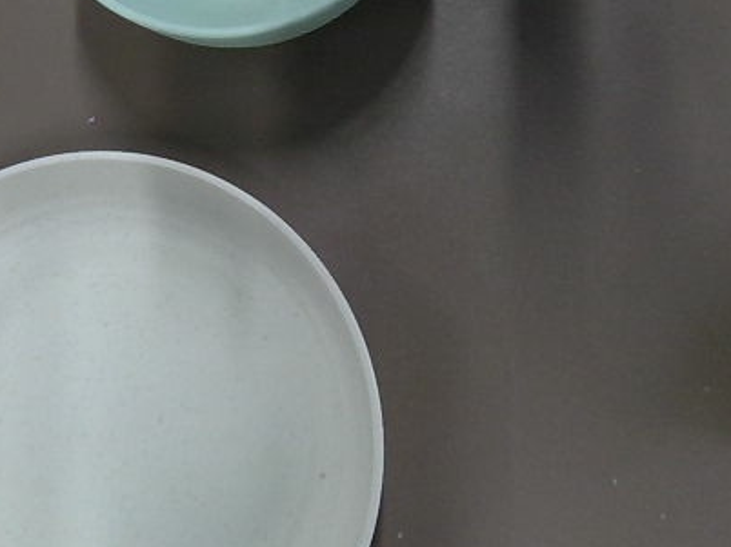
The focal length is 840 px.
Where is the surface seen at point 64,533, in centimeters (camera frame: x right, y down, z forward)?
(-10.9, 9.5, 30.1)

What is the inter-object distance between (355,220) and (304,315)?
0.039 meters

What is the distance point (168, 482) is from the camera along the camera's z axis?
0.301m

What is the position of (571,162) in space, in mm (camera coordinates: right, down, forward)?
(73, -39, 302)

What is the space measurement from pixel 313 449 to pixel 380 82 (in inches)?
5.32

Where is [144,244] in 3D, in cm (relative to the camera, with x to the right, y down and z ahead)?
(-8.2, -1.1, 30.7)

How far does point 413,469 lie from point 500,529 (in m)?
0.035

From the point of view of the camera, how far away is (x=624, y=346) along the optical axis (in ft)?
0.972

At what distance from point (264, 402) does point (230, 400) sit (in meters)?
0.013

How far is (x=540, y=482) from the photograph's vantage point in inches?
11.59

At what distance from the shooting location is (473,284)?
0.988 ft

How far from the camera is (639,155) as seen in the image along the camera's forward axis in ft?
0.987

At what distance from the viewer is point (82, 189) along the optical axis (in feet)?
0.977

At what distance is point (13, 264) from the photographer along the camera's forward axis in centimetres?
30.5

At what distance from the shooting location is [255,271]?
0.301m

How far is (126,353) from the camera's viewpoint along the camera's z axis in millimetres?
305

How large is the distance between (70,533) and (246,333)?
0.097 metres

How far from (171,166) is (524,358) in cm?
14.0
